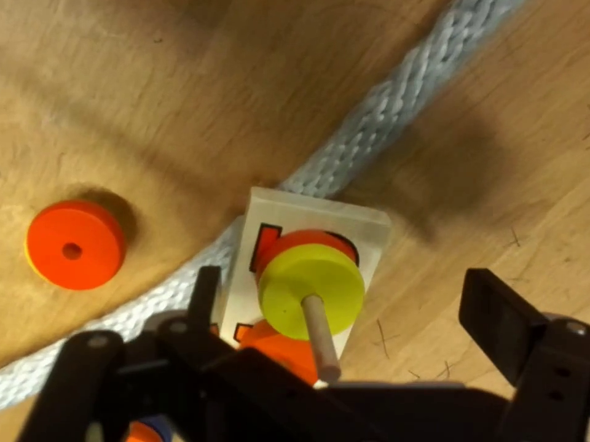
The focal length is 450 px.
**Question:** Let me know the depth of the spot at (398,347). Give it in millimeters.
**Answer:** 224 millimeters

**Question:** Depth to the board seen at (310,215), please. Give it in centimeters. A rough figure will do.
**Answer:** 17 centimeters

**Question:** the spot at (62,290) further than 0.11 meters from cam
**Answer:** yes

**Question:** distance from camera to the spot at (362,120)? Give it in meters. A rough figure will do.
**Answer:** 0.17 meters

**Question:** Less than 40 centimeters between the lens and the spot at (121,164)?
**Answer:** yes

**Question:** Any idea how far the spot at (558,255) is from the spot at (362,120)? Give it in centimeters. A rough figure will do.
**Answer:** 11 centimeters

